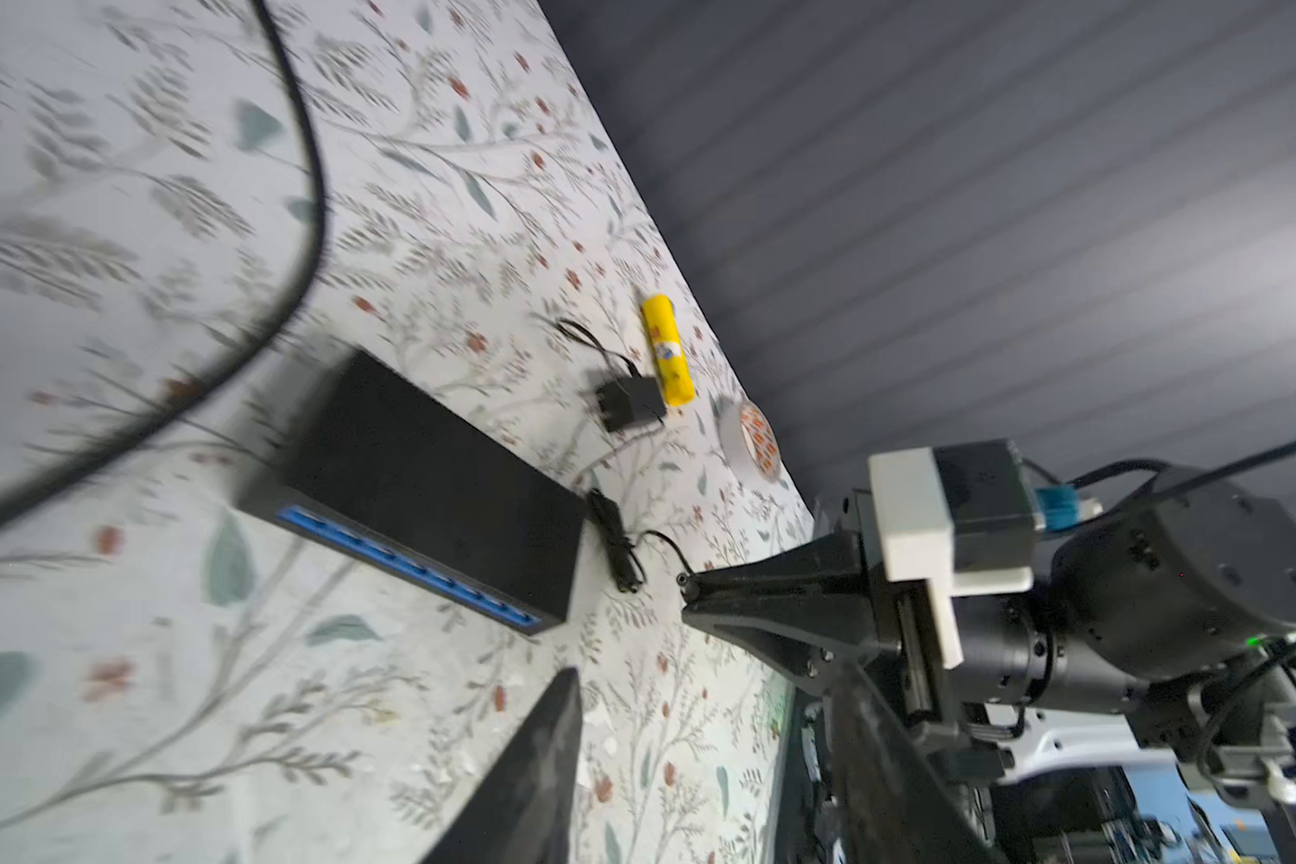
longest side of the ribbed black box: 13.6 cm.
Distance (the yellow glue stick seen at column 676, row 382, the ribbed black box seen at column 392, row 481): 28.1 cm.
